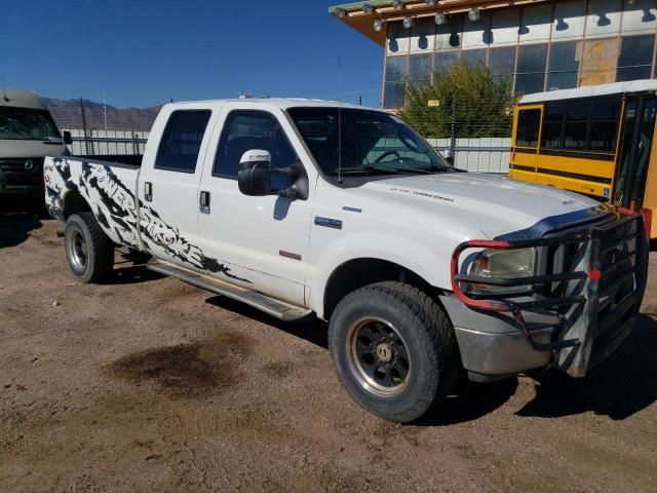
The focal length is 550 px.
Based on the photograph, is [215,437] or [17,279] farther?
[17,279]

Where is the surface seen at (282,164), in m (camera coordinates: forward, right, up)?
(4.12, -0.34, 0.61)

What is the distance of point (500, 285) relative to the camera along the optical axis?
2811 mm

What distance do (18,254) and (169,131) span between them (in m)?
4.21

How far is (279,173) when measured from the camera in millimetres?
3838

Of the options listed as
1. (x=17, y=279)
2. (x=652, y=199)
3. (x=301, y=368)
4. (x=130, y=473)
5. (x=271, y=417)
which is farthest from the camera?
(x=652, y=199)

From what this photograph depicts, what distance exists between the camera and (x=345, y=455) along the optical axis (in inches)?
122

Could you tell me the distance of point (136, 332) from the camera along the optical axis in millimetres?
4871

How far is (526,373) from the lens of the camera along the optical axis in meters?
3.18

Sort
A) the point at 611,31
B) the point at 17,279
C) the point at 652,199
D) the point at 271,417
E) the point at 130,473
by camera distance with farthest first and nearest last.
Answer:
the point at 611,31
the point at 652,199
the point at 17,279
the point at 271,417
the point at 130,473

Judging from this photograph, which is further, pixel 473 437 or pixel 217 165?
pixel 217 165

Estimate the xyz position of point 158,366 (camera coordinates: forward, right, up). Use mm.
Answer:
(4191, -1293, -910)

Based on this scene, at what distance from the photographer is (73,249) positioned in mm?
6434

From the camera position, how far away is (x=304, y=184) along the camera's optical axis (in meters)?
3.80

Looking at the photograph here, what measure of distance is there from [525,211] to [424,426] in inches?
56.6

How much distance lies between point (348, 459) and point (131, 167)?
3701mm

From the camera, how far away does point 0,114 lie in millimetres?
11328

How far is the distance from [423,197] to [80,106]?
15618mm

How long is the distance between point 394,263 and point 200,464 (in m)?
1.56

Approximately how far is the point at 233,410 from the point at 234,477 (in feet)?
2.29

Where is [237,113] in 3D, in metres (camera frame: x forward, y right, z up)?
(4.50, -0.74, 1.09)

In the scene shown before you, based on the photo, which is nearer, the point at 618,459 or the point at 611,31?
the point at 618,459

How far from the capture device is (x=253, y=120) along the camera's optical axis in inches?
173
